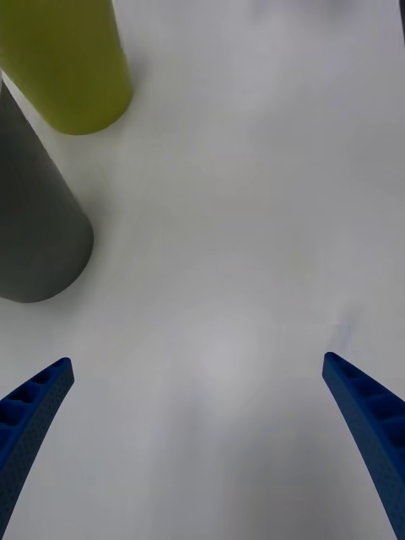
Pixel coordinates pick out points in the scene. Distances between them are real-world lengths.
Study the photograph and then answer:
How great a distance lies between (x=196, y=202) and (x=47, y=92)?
0.252 metres

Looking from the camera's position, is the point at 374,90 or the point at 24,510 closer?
the point at 24,510

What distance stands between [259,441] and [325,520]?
8.6 centimetres

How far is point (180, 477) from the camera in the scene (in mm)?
334

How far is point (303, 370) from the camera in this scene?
358 mm

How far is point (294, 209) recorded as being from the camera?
0.432m

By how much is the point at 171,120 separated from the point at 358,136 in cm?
27.7

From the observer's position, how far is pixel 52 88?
44.2 centimetres

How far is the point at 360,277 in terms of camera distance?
0.389m

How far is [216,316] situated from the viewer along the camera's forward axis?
39.1 centimetres

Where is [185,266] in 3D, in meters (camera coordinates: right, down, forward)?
(-0.020, -0.007, 0.421)

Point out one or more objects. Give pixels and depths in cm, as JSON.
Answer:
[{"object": "gray bin", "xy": [38, 228], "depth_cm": 33.0}, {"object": "green bin", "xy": [67, 62], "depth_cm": 41.6}]

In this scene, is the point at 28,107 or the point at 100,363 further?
the point at 28,107

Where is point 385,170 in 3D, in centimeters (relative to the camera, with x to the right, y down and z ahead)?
(24.5, -13.6, 43.8)

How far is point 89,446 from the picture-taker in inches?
13.97

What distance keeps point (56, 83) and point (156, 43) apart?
251 millimetres

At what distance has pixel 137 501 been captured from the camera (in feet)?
1.083

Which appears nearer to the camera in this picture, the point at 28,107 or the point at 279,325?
the point at 279,325
